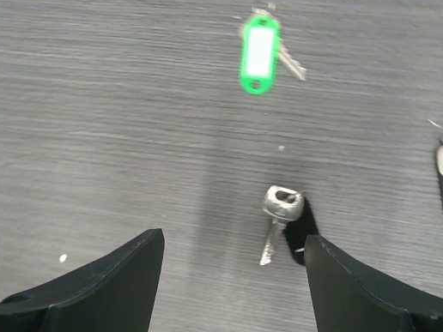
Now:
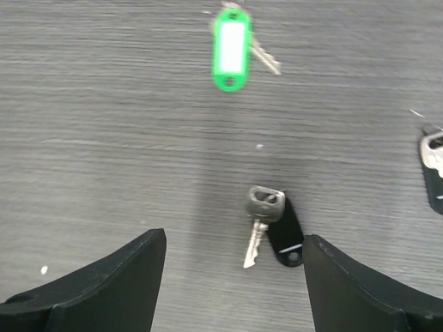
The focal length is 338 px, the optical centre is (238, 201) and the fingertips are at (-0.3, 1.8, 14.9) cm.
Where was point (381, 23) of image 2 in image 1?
[404, 36]
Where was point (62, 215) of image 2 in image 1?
[84, 205]
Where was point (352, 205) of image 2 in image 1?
[368, 209]
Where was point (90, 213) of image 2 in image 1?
[112, 204]
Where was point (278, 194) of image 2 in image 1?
[298, 195]
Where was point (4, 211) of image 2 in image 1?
[27, 199]
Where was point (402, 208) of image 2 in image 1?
[416, 214]
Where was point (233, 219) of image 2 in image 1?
[251, 217]
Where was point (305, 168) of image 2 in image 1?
[324, 171]
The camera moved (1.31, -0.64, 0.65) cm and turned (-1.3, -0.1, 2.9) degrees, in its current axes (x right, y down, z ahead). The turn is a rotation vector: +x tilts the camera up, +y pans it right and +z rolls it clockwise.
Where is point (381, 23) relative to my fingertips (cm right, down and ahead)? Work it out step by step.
In image 1: (404, 36)
Lens distortion: small
Corrected for the turn = (404, 36) rotated by (1.3, 0.1, -2.9) degrees = (398, 18)
Disparity in x = 398 - 381 = 17 px
Pixels from centre = 398 - 238 = 160 px
Depth = (focal length × move right - pixels from centre × move ahead) / disparity = (338 × 1.31 - 160 × 0.65) / 17 = (442.78 - 104) / 17 = 338.78 / 17 = 19.9 cm
Right of the camera ≈ 8.6 cm
Down from the camera ≈ -10.6 cm
Offset = (right, down, depth) - fingertips = (8.6, -10.6, 19.9) - (-0.3, 1.8, 14.9) = (8.9, -12.4, 5.0) cm
Between the fingers? no
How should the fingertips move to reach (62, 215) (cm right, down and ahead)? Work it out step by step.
In image 1: (84, 205)
Lens distortion: small
Corrected for the turn = (84, 205) rotated by (1.3, 0.1, -2.9) degrees = (85, 205)
Disparity in x = 85 - 62 = 23 px
Pixels from centre = 85 - 238 = -153 px
Depth = (focal length × move right - pixels from centre × move ahead) / disparity = (338 × 1.31 - (-153) × 0.65) / 23 = (442.78 - (-99.45)) / 23 = 542.23 / 23 = 23.6 cm
Right of the camera = (x - centre x) × depth / focal length = (62 - 238) × 23.6 / 338 = -12.3 cm
Down from the camera = (y - centre y) × depth / focal length = (215 - 201) × 23.6 / 338 = 1.0 cm
Offset = (right, down, depth) - fingertips = (-12.3, 1.0, 23.6) - (-0.3, 1.8, 14.9) = (-12.0, -0.8, 8.7) cm
Between the fingers? no
